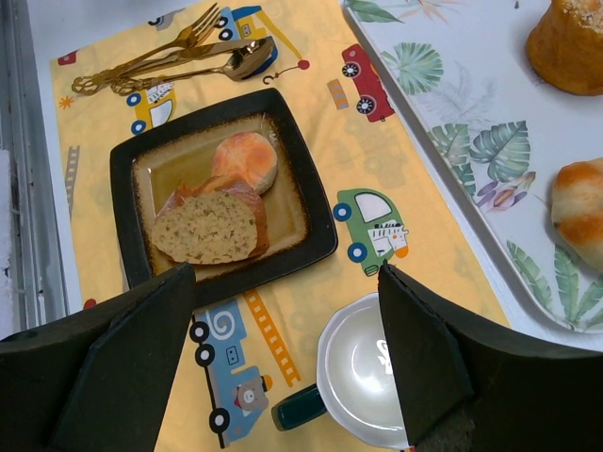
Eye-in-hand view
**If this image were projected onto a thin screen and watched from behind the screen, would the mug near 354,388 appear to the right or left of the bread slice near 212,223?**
left

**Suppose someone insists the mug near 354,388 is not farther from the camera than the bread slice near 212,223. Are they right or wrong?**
right

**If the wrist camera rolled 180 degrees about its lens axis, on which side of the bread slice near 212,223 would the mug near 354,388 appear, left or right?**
left

